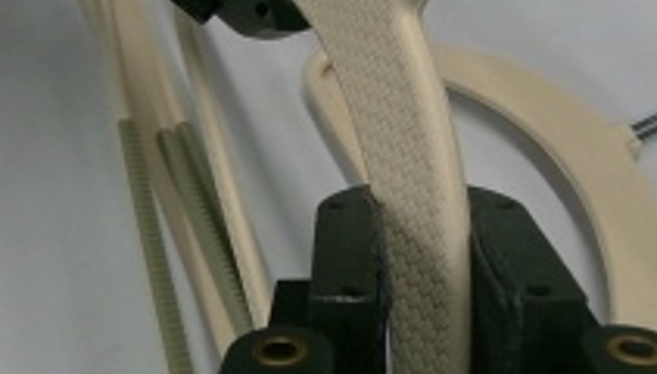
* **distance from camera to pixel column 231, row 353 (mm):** 69
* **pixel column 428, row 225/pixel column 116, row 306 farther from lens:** pixel column 116, row 306
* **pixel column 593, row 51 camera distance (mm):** 220
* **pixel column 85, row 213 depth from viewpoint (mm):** 225
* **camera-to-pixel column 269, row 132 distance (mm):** 227
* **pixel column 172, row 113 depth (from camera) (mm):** 238
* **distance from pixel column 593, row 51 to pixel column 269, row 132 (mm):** 110
